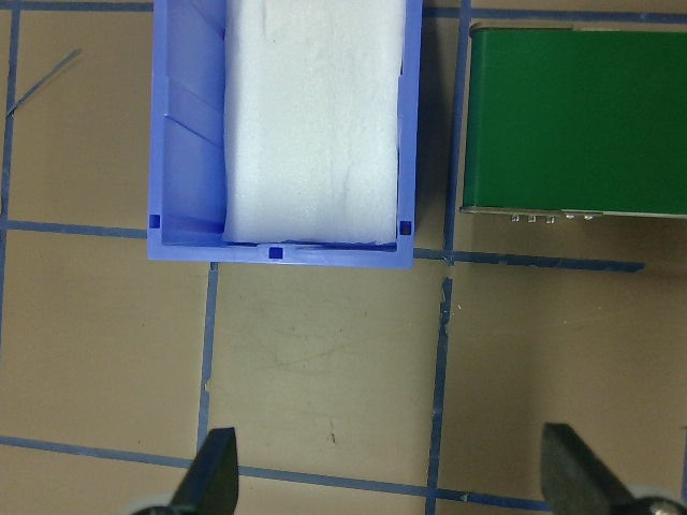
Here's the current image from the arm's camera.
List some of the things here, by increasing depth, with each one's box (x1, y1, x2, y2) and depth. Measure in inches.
blue plastic bin: [148, 0, 422, 268]; 16.4 in
white foam sheet: [224, 0, 405, 244]; 18.6 in

